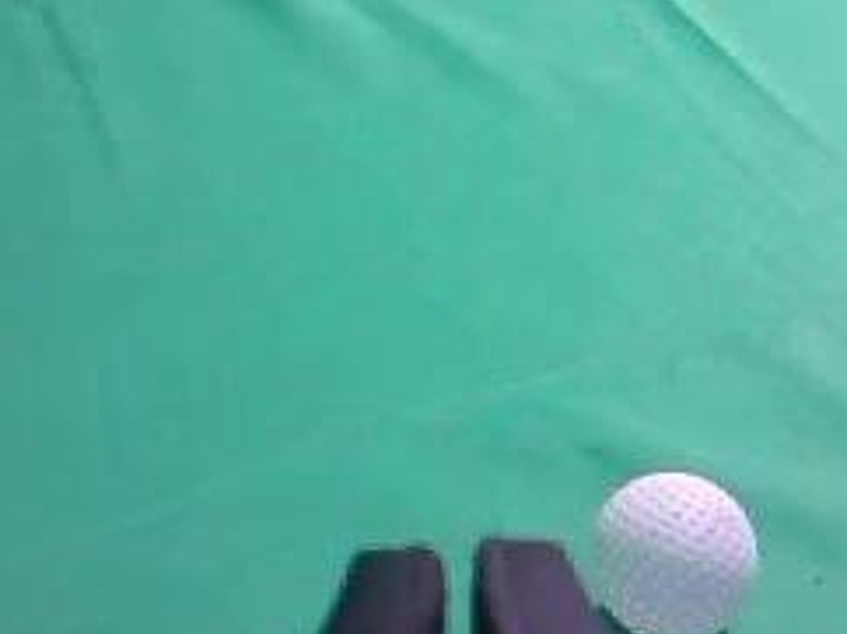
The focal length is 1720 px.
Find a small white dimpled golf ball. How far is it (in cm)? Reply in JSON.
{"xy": [680, 558], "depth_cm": 39.6}
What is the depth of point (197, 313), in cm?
54.6
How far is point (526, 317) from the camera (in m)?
0.53
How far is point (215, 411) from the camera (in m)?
0.51
